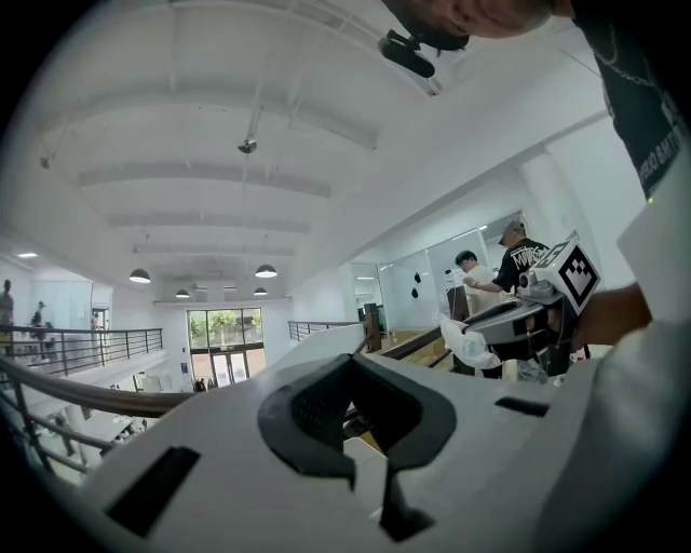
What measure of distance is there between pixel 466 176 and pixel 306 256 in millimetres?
4350

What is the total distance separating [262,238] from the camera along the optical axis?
466.3 cm

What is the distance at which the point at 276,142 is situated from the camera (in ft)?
6.79

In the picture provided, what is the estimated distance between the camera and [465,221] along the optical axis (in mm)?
2688

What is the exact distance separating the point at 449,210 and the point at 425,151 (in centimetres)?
107.5

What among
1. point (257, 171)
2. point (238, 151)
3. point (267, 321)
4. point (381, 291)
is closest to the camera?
point (238, 151)

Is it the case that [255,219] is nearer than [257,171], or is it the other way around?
[257,171]

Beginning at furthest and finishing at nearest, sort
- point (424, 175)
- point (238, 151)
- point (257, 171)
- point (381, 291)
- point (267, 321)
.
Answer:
point (267, 321)
point (381, 291)
point (257, 171)
point (238, 151)
point (424, 175)

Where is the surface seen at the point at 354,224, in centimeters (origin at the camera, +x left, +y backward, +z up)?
(-13.6, -278.5, 89.8)

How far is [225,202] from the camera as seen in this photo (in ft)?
10.02

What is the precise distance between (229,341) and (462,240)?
945.2 cm

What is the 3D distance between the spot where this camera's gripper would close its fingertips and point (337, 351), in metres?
2.34

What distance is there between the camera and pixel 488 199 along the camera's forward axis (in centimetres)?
195.4

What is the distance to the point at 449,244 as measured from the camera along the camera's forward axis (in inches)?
129.67

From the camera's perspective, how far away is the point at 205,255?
4586mm

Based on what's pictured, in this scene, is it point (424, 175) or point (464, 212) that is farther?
point (464, 212)

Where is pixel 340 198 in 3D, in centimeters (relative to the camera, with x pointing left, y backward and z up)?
(13.0, -318.9, 159.8)

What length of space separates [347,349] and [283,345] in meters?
5.98

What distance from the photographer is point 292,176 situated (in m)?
2.88

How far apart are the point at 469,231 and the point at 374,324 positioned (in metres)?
2.79

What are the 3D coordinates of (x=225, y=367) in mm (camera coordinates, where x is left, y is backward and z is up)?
(5706, -5980, -4352)

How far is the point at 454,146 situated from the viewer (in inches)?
50.77

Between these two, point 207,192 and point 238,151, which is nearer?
point 238,151

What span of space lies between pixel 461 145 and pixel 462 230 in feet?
7.52

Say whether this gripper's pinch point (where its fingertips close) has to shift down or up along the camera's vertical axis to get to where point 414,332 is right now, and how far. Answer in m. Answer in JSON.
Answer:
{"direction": "down", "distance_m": 1.331}

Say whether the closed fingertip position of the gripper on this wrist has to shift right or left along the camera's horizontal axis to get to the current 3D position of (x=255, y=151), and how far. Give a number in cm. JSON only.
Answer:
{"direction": "left", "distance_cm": 154.9}

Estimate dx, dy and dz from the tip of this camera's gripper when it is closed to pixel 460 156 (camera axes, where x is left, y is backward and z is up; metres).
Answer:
(-1.165, -1.146, 1.287)
